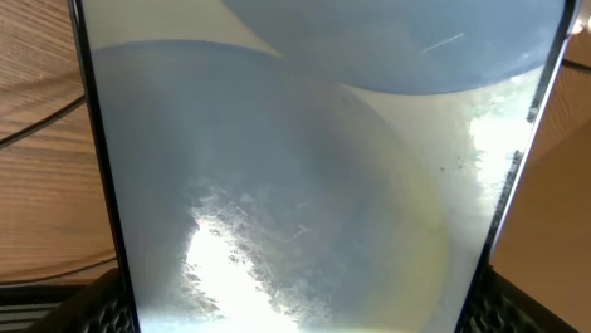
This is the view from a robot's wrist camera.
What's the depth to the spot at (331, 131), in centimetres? 6.9 centimetres
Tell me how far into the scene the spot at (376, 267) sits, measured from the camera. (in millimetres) 84 millimetres
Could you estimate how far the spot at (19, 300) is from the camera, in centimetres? 38.4 centimetres
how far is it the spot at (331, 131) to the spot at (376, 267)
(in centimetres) 3.2 centimetres
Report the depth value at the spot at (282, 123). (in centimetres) 6.9 centimetres
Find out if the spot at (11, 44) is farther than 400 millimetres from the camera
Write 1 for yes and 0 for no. 0
